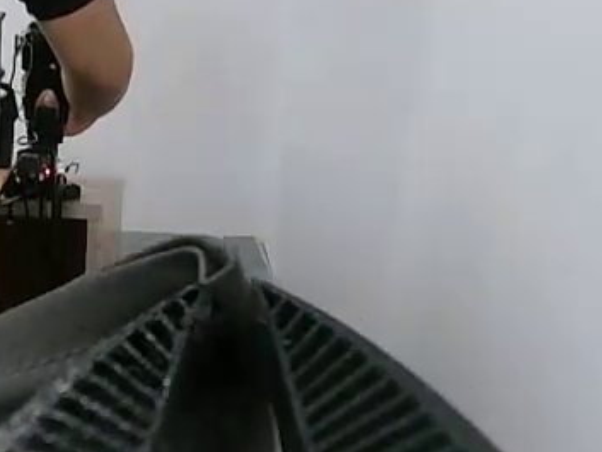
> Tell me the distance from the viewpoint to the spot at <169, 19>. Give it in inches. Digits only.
48.2
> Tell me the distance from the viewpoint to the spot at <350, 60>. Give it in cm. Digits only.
107.4
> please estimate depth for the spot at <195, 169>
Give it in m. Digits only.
1.280
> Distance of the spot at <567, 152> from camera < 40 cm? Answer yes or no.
no
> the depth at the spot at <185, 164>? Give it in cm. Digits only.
128.1
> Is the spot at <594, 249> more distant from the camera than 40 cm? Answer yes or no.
yes
